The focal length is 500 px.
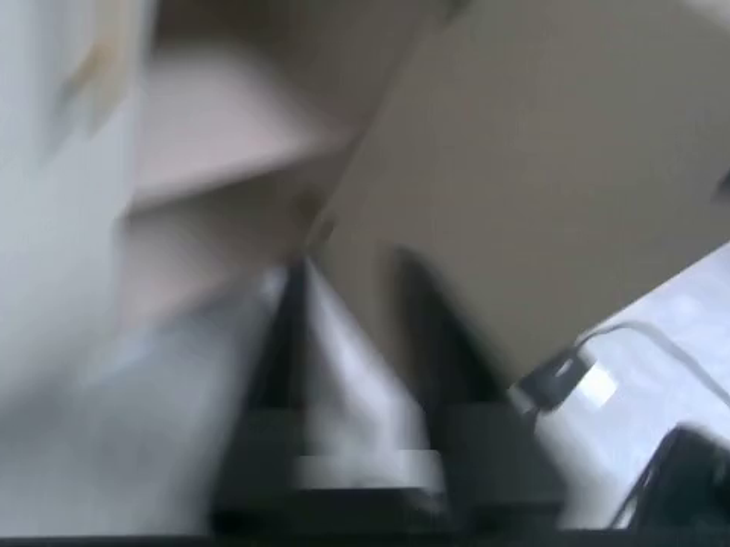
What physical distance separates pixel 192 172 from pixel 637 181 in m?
0.480

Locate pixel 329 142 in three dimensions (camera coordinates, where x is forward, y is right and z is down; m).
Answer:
(0.700, -0.051, -0.186)

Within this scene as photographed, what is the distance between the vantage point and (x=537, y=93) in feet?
1.864

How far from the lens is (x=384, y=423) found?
3.069 feet

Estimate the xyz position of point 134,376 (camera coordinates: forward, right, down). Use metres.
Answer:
(0.762, -0.369, 0.165)

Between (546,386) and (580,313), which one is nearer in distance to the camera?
(580,313)

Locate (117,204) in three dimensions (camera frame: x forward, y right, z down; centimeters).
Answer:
(45.4, -23.6, -6.6)

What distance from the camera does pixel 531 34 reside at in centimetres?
54.6

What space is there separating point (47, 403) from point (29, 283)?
1.049ft

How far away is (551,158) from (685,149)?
0.422 feet

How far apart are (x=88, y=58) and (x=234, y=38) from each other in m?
0.487

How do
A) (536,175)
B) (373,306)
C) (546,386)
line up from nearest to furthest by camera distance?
(536,175) → (373,306) → (546,386)

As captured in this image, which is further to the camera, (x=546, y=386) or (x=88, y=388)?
(x=546, y=386)

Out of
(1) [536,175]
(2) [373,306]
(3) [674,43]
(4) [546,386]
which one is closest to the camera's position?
(3) [674,43]

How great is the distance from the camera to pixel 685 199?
523 millimetres

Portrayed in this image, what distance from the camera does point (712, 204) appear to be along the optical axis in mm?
508

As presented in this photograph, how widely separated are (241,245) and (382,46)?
0.414 meters

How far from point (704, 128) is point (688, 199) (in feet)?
0.229

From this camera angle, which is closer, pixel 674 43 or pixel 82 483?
pixel 674 43

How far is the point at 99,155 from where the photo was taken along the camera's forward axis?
393 millimetres

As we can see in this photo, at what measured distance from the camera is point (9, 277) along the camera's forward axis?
0.427 m

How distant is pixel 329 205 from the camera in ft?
2.686

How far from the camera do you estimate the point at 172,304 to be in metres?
0.747
